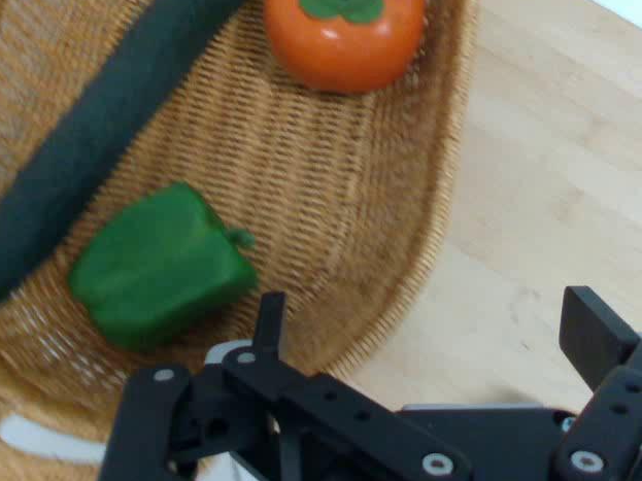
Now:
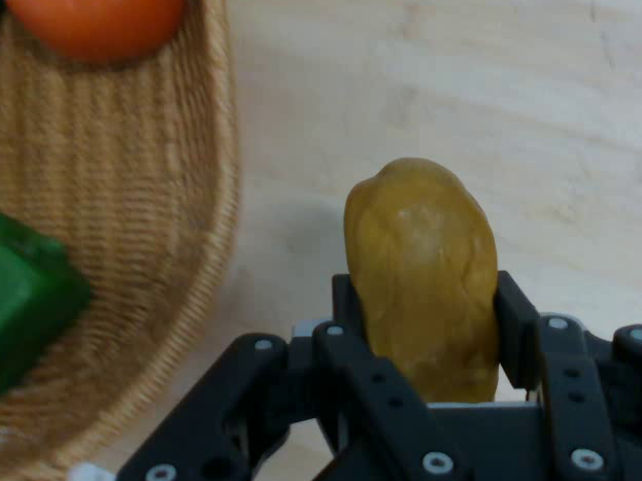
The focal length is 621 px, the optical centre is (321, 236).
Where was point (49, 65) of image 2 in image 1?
[263, 74]
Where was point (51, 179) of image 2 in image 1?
[239, 173]
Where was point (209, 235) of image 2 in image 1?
[407, 278]
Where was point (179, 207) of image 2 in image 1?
[347, 231]
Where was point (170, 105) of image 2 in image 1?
[362, 141]
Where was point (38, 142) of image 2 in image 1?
[235, 137]
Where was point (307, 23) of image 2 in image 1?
[499, 104]
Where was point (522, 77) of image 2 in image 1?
out of view
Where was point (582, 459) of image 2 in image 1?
on the gripper
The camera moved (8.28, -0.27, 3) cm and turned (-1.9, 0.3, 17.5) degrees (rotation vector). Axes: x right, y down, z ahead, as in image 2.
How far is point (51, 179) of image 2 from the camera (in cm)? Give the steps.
In image 1: (239, 173)
Lens distortion: small
With the camera's turn undone = (239, 173) rotated by (1.9, -0.3, -17.5) degrees = (217, 181)
Parallax in x = 217 - 51 = 166 px
Pixels from centre = 217 - 321 = -104 px
Depth = (focal length · move right - pixels from centre · move ahead) / parallax = (621 · 8.28 - (-104) · 3) / 166 = (5141.88 - (-312)) / 166 = 5453.88 / 166 = 32.9 cm
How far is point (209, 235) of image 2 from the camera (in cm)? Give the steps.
In image 1: (407, 278)
Lens distortion: small
With the camera's turn undone = (407, 278) rotated by (1.9, -0.3, -17.5) degrees = (409, 230)
Parallax in x = 409 - 209 = 200 px
Pixels from centre = 409 - 321 = 88 px
Depth = (focal length · move right - pixels from centre · move ahead) / parallax = (621 · 8.28 - 88 · 3) / 200 = (5141.88 - 264) / 200 = 4877.88 / 200 = 24.4 cm
